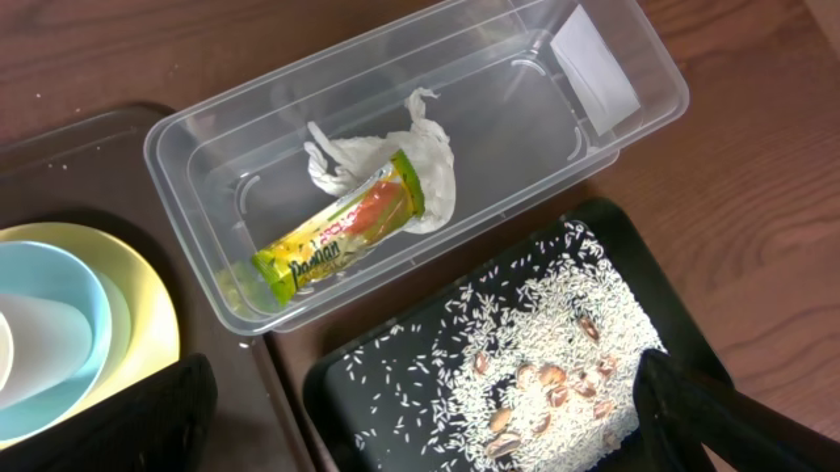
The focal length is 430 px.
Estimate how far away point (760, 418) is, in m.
0.06
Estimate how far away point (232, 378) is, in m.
0.31
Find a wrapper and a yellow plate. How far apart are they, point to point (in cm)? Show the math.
Wrapper: pixel (344, 230), depth ≈ 30.7 cm
Yellow plate: pixel (146, 315), depth ≈ 29.5 cm
Gap in the image plane ≈ 14.9 cm
Depth gap = 30.7 - 29.5 = 1.2 cm
Distance = sqrt(gap in the image plane^2 + depth gap^2) = sqrt(14.9^2 + 1.2^2) = 14.9 cm
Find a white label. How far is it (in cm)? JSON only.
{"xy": [592, 59], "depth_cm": 32.9}
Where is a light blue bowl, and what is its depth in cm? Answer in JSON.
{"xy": [58, 269], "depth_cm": 26.6}
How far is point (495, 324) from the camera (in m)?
0.34
